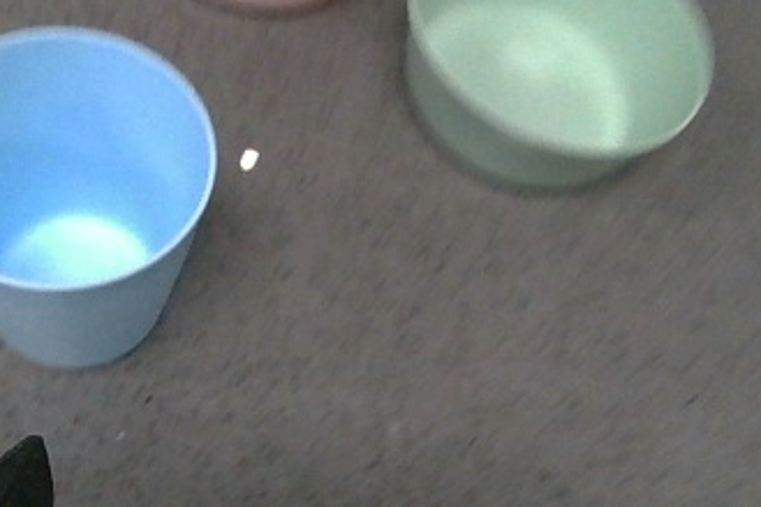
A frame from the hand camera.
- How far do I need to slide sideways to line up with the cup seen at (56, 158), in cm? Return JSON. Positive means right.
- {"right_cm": -9.3}
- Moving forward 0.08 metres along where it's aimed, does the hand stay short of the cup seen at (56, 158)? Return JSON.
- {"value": true}
